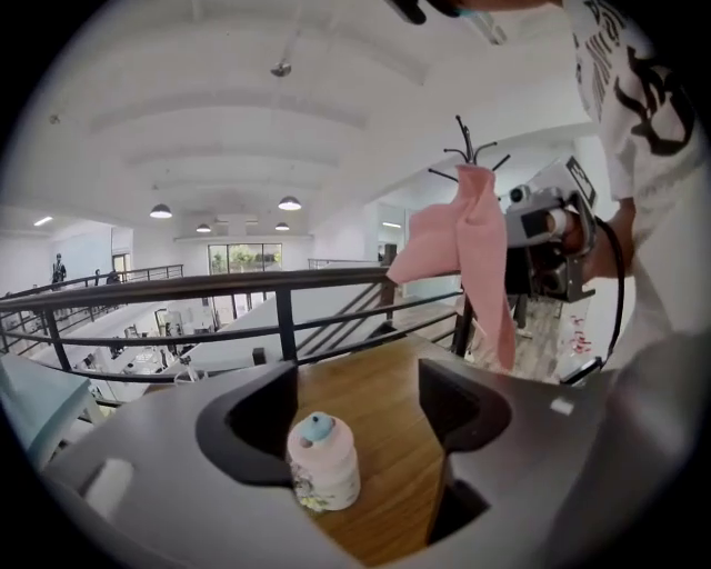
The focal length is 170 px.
black railing (x, y):
column 278, row 289
3D distance between the spot at pixel column 337, row 318 and the spot at pixel column 453, row 203:
2ft
camera range to the spot at pixel column 374, row 199:
10ft
